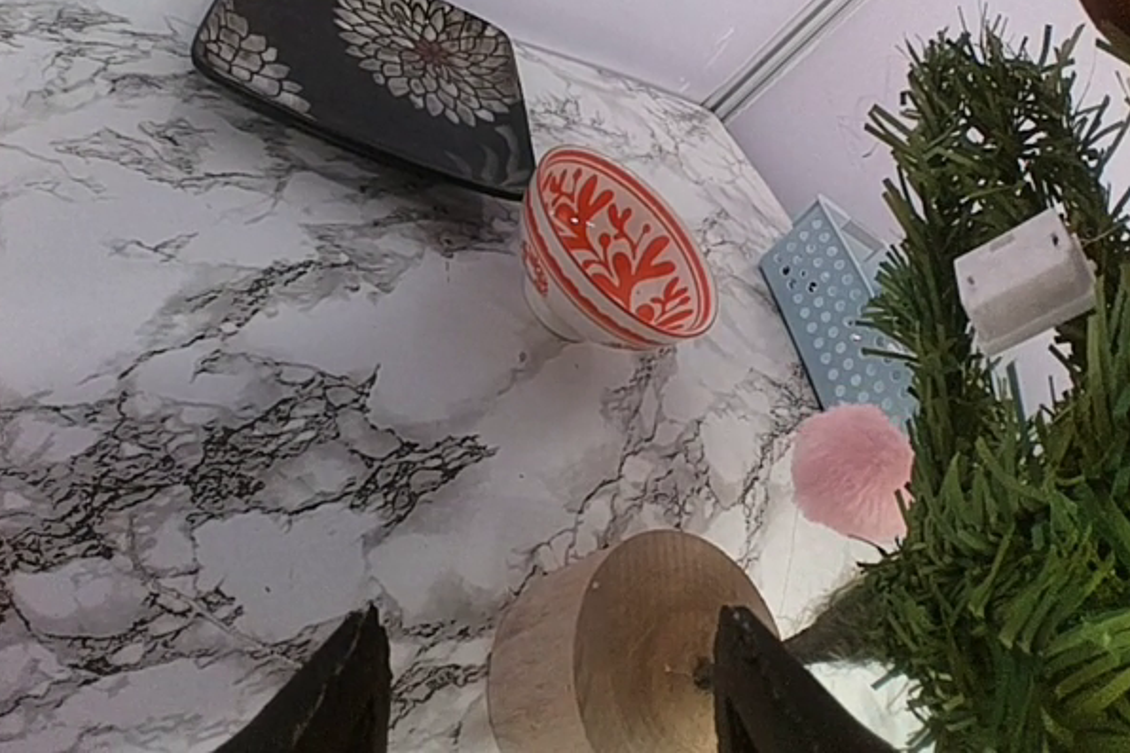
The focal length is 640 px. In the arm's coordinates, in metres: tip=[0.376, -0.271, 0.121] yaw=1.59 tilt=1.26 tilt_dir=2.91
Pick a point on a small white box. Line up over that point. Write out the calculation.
Small white box: at (1022, 283)
Where the gripper would land: (323, 696)
Error right in the image ~ 0.058 m
Error up in the image ~ 0.051 m
Image right, in the arm's axes = (cos(yaw), sin(yaw)) = (cos(1.59), sin(1.59)) = (-0.019, 1.000)
Image up, in the arm's axes = (-sin(yaw), cos(yaw)) = (-1.000, -0.019)
Move = error right * image right + error up * image up = 0.058 * (-0.019, 1.000) + 0.051 * (-1.000, -0.019) = (-0.052, 0.057) m
New position = tip + move = (0.376, -0.271) + (-0.052, 0.057) = (0.324, -0.214) m
Length of the move = sqrt((-0.052)**2 + 0.057**2) = 0.077 m
Lined up to begin with (within 0.02 m)? 0.077 >= 0.02, so no
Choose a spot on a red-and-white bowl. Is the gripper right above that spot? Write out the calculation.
Red-and-white bowl: at (605, 298)
Where the gripper would land: (323, 696)
Error right in the image ~ 0.070 m
Error up in the image ~ 0.157 m
Image right, in the arm's axes = (cos(yaw), sin(yaw)) = (cos(1.59), sin(1.59)) = (-0.019, 1.000)
Image up, in the arm's axes = (-sin(yaw), cos(yaw)) = (-1.000, -0.019)
Move = error right * image right + error up * image up = 0.070 * (-0.019, 1.000) + 0.157 * (-1.000, -0.019) = (-0.158, 0.067) m
New position = tip + move = (0.376, -0.271) + (-0.158, 0.067) = (0.218, -0.204) m
Length of the move = sqrt((-0.158)**2 + 0.067**2) = 0.172 m
Lined up (within 0.02 m)? 0.172 >= 0.02, so no
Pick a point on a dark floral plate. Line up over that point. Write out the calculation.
Dark floral plate: at (340, 50)
Where the gripper would land: (323, 696)
Error right in the image ~ -0.070 m (measured in the arm's xy plane; from this camera angle, the point appears right of the landing spot)
Error up in the image ~ 0.313 m
Image right, in the arm's axes = (cos(yaw), sin(yaw)) = (cos(1.59), sin(1.59)) = (-0.019, 1.000)
Image up, in the arm's axes = (-sin(yaw), cos(yaw)) = (-1.000, -0.019)
Move = error right * image right + error up * image up = -0.070 * (-0.019, 1.000) + 0.313 * (-1.000, -0.019) = (-0.312, -0.076) m
New position = tip + move = (0.376, -0.271) + (-0.312, -0.076) = (0.064, -0.347) m
Length of the move = sqrt((-0.312)**2 + (-0.076)**2) = 0.321 m
Lined up to begin with (within 0.02 m)? 0.321 >= 0.02, so no
